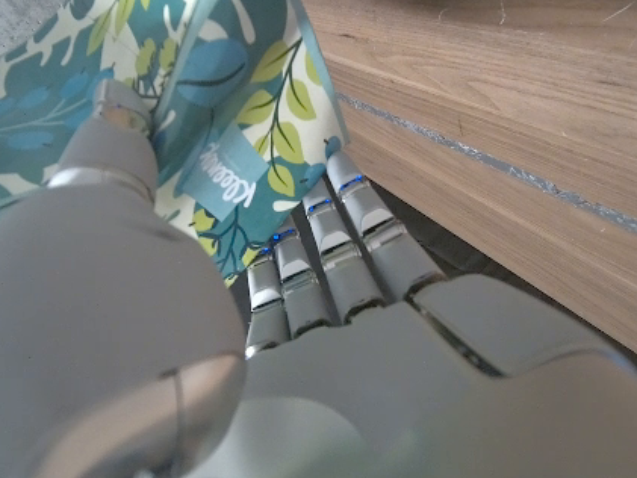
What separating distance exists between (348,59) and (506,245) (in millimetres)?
343

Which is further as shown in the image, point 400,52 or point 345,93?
point 345,93

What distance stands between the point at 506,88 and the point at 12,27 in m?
0.93

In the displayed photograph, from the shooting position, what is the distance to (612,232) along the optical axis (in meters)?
0.33

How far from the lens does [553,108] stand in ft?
0.92

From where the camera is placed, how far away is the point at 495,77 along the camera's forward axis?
0.30m

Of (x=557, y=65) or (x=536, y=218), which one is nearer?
(x=557, y=65)

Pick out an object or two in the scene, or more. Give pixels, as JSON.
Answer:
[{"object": "tissue box", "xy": [194, 105]}]

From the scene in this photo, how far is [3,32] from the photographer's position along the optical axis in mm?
686

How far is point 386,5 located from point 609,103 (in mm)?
205

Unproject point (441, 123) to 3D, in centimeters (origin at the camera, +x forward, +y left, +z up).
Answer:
(41.8, -14.7, 12.8)

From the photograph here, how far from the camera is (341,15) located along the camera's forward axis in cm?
41.2

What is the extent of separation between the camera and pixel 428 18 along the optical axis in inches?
12.21

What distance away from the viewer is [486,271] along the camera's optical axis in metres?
0.60

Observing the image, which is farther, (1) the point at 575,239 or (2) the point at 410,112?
(2) the point at 410,112

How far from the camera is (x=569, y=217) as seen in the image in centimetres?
36.2

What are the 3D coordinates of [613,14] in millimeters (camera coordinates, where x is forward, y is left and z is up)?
(203, -168, 118)

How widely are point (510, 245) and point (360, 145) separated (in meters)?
0.32
